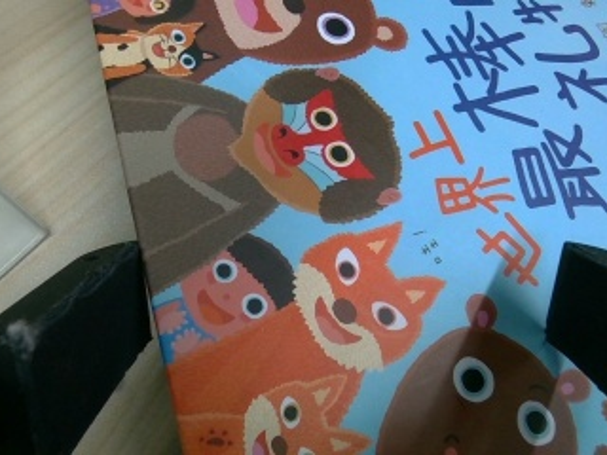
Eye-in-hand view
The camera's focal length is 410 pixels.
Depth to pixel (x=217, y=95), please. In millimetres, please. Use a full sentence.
The range from the camera to pixel (x=217, y=95) is 92 millimetres.
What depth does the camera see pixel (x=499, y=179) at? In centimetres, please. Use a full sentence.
The camera sees pixel (x=499, y=179) at a depth of 9.9 centimetres.
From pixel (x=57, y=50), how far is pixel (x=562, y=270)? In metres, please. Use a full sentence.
The direct distance between pixel (x=57, y=50) and pixel (x=562, y=270) works out to 0.159 metres.
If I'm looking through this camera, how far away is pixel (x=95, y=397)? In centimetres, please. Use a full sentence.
Pixel (x=95, y=397) is at a depth of 6.7 centimetres.
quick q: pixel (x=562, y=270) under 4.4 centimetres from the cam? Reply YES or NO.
NO
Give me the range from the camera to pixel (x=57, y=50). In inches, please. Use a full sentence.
The camera sees pixel (x=57, y=50) at a depth of 5.4 inches.
